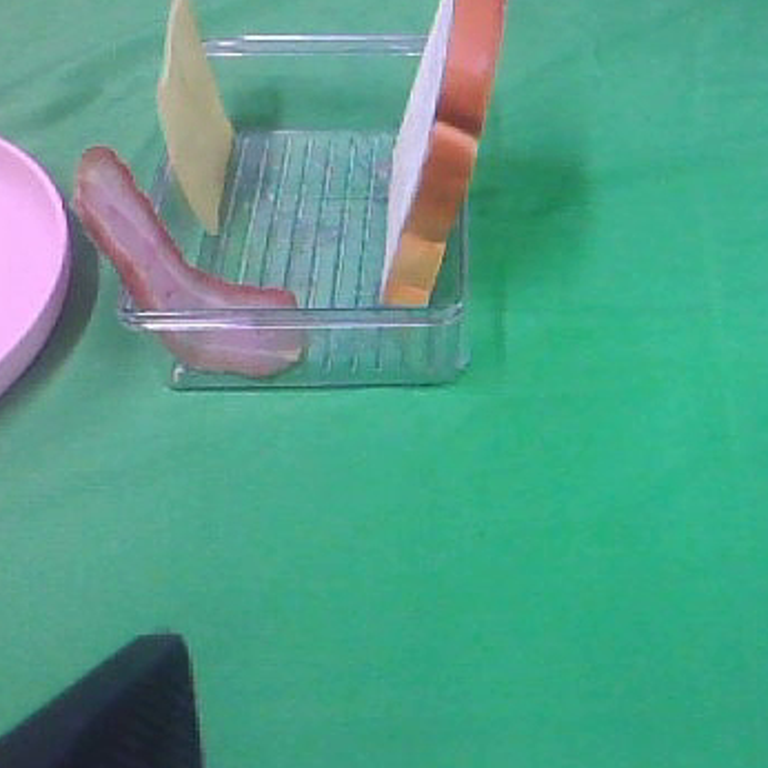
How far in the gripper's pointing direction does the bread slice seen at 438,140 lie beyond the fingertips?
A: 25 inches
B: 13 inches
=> B: 13 inches
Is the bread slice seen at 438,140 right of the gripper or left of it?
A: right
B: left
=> B: left
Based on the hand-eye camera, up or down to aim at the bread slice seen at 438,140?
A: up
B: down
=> A: up
